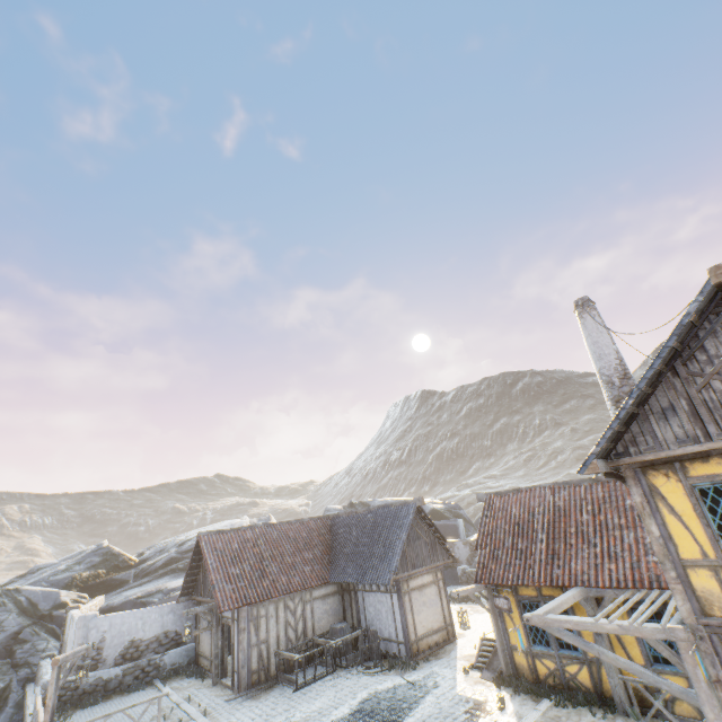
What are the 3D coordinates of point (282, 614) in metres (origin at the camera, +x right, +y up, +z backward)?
(-3.48, -11.24, -16.02)

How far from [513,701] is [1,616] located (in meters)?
28.8

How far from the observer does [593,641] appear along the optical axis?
409 inches

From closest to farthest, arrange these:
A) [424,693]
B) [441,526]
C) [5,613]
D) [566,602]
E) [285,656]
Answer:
1. [566,602]
2. [424,693]
3. [285,656]
4. [5,613]
5. [441,526]

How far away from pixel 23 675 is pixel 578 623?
1095 inches

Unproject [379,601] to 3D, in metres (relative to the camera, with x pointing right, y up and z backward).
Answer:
(0.84, -10.90, -16.34)

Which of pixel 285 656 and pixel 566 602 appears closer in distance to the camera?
pixel 566 602

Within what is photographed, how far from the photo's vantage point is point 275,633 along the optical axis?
15.6m

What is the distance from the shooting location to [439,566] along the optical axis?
1738cm

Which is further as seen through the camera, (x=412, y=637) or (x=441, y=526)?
(x=441, y=526)

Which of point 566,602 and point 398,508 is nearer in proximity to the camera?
point 566,602

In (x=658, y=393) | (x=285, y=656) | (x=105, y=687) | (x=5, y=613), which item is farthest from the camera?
(x=5, y=613)

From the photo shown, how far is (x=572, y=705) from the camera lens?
10.1m

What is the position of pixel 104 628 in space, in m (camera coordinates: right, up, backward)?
(-12.16, -12.70, -17.11)

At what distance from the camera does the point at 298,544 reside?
63.6ft

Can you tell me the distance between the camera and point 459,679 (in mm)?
12648

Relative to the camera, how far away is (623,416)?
7426 millimetres

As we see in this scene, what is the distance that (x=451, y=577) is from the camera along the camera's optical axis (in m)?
27.7

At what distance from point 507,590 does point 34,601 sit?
94.4ft

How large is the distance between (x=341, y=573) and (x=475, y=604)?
379 inches

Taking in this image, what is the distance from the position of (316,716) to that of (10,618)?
73.2ft

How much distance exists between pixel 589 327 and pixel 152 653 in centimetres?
2458

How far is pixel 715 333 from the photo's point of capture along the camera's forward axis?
700 cm
